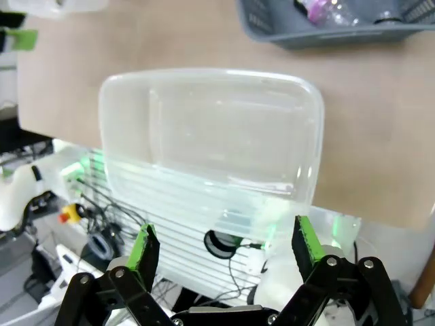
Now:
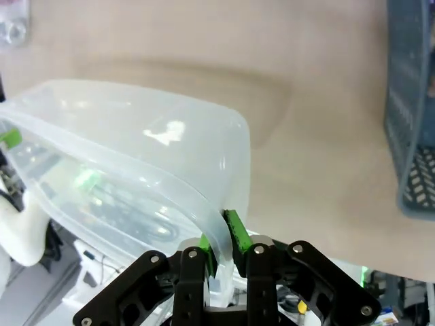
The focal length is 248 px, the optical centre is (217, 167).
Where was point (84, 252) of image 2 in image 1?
[63, 256]
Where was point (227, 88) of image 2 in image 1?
[161, 41]
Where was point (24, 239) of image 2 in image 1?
[5, 202]
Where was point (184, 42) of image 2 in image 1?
[137, 18]
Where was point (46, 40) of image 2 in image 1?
[56, 37]
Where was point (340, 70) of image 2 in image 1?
[228, 8]
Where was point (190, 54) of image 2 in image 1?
[140, 25]
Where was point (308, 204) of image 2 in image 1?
[229, 125]
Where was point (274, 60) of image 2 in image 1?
[187, 14]
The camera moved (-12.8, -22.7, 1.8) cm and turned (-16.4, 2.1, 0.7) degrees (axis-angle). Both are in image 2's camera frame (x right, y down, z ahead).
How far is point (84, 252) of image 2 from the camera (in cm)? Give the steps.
In image 1: (63, 256)
Lens distortion: too large to triangulate
Estimated depth ≈ 92.0 cm
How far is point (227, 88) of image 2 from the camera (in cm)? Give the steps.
In image 1: (161, 41)
Lens distortion: too large to triangulate
Estimated depth ≈ 29.0 cm
